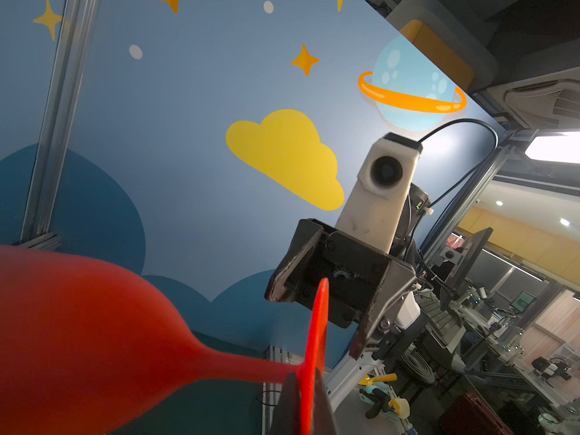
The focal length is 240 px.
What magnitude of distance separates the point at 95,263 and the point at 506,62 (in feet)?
10.076

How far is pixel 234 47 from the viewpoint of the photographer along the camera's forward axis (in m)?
0.596

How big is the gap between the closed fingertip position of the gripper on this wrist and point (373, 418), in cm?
95.3

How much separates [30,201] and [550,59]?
9.794ft

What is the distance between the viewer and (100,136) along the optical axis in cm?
62.3

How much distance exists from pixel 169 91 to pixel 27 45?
8.78 inches

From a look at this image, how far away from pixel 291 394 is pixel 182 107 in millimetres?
670

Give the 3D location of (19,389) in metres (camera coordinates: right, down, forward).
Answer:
(-0.090, 0.053, 0.080)

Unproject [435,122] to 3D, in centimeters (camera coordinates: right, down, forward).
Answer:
(39.6, -23.5, 67.2)

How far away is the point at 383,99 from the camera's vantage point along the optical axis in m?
0.648

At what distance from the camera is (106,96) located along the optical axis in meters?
0.603

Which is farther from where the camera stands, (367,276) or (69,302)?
(367,276)

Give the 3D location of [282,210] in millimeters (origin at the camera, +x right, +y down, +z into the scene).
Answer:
(-20, -11, 707)

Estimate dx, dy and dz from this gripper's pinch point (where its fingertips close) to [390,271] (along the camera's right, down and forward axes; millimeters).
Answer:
(75, -20, 95)

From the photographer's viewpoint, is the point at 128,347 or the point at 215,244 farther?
the point at 215,244

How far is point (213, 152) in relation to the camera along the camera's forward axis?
2.138 feet

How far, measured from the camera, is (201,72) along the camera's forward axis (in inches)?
23.77

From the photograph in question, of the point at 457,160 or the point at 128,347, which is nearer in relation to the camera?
the point at 128,347

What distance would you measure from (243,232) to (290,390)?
0.654m

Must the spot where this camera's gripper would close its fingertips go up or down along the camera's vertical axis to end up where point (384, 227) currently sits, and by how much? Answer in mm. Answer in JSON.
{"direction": "up", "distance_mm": 50}

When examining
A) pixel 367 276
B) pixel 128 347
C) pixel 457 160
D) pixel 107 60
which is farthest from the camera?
pixel 457 160

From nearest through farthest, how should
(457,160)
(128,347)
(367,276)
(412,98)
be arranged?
1. (128,347)
2. (367,276)
3. (412,98)
4. (457,160)

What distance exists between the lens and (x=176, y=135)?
2.084 feet

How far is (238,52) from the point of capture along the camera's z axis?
0.599 m

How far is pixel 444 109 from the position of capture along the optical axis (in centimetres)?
66.6

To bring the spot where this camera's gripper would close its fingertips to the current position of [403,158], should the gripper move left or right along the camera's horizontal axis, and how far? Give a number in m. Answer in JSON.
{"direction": "right", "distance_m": 0.076}

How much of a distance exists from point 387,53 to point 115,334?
735 mm
